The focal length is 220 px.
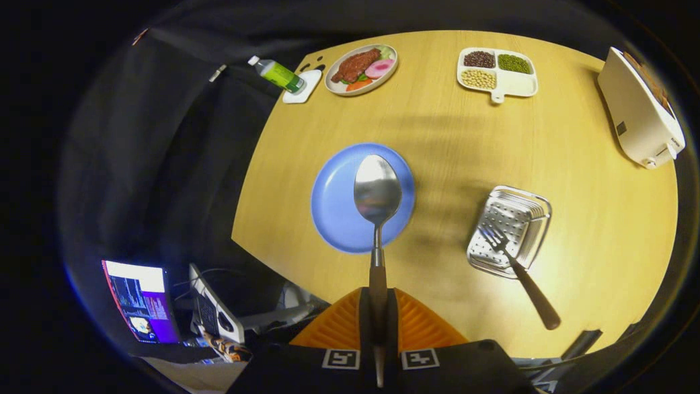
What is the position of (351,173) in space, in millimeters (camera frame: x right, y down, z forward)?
(2, -52, 420)

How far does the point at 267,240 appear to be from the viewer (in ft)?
1.766

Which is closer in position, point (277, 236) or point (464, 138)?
point (464, 138)

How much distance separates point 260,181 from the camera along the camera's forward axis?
23.75 inches

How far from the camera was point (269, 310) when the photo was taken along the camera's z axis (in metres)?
1.385

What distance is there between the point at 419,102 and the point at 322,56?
493 mm

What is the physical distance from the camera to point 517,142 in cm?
26.6

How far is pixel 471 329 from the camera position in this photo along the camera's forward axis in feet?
0.789

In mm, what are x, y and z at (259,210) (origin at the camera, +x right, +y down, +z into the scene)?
(-253, 39, 580)

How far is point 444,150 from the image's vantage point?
0.335 m

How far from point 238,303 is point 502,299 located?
151.2 centimetres

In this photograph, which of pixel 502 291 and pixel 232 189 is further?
pixel 232 189

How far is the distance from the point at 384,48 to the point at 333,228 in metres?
0.521

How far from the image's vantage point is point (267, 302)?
1.371 m

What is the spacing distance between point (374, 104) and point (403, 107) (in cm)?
7.1

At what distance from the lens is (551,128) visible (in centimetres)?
23.0

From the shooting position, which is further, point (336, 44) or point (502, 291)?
point (336, 44)
